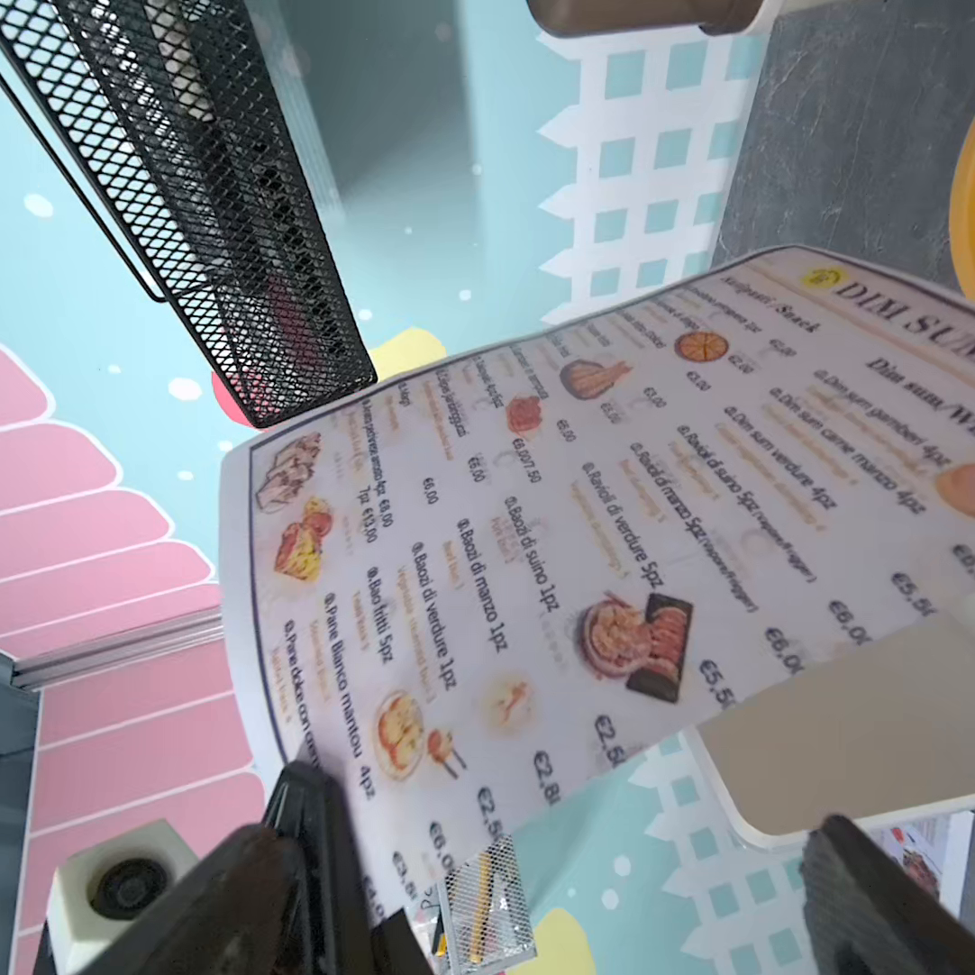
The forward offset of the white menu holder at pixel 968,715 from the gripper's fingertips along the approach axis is 0.172 m.
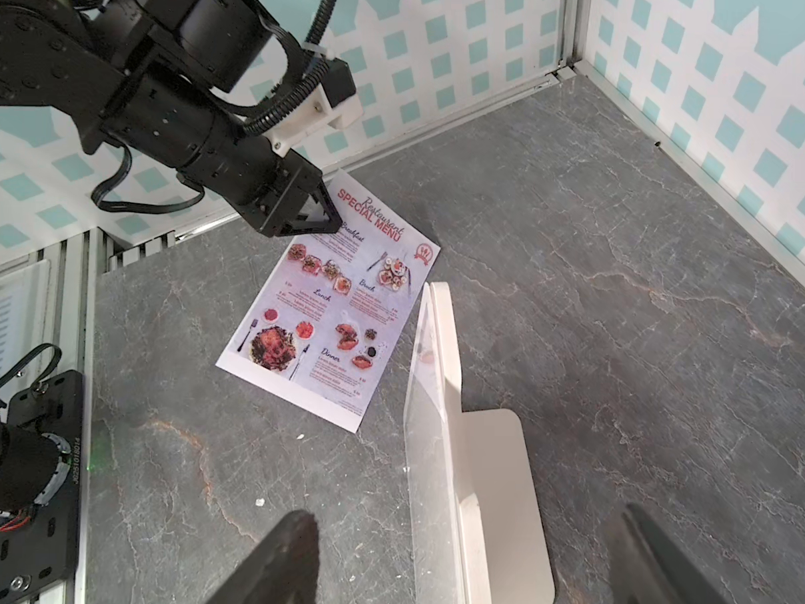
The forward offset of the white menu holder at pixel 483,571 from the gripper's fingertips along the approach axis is 0.047 m.
